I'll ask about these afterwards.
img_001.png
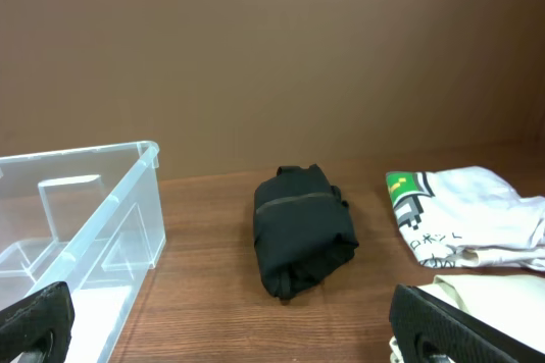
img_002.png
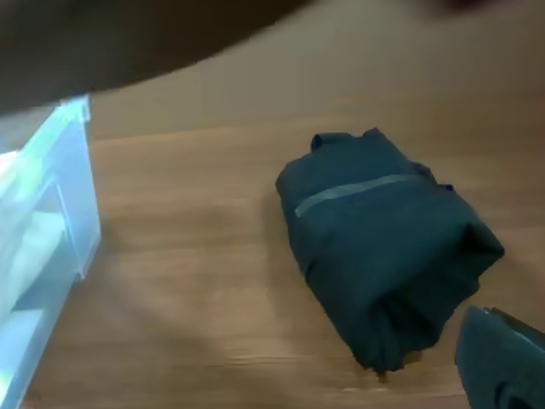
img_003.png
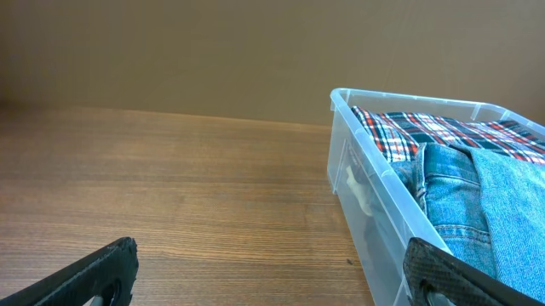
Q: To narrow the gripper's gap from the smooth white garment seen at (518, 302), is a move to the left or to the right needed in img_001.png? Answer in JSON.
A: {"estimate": "right"}
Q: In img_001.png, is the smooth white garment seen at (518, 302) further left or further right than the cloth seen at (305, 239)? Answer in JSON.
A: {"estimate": "right"}
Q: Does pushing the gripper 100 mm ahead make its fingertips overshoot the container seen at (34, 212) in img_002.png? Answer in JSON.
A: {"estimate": false}
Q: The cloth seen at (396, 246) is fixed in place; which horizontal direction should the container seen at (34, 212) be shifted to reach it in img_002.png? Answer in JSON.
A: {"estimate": "right"}
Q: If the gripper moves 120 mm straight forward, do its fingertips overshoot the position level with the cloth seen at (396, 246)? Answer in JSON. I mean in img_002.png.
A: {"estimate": false}
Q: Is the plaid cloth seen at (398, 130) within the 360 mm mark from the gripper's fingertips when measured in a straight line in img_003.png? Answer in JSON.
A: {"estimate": true}
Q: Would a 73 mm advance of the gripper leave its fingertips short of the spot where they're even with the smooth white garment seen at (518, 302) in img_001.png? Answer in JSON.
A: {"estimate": true}
